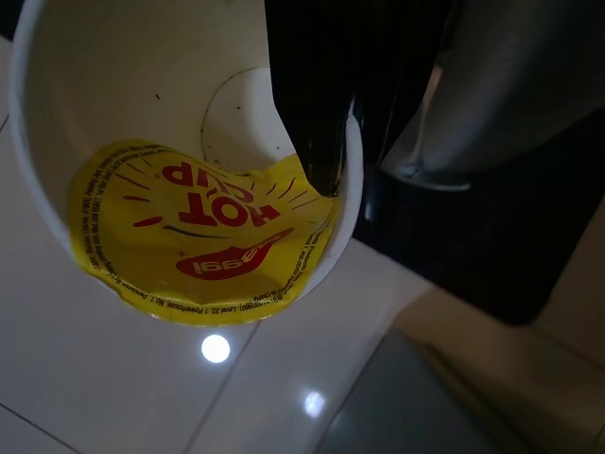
[INFO] camera range to point (x=260, y=394) (metres): 0.661
[INFO] 3D dist point (x=352, y=151) to point (x=206, y=346) (metres): 0.653
[INFO] point (x=352, y=151) depth (from camera) (metres): 0.073
[INFO] farther from viewpoint point (x=347, y=377) vs point (x=112, y=158): point (x=347, y=377)
[INFO] point (x=270, y=212) z distance from camera (metres): 0.137
[INFO] point (x=206, y=346) compared to point (x=190, y=130), nearer: point (x=190, y=130)
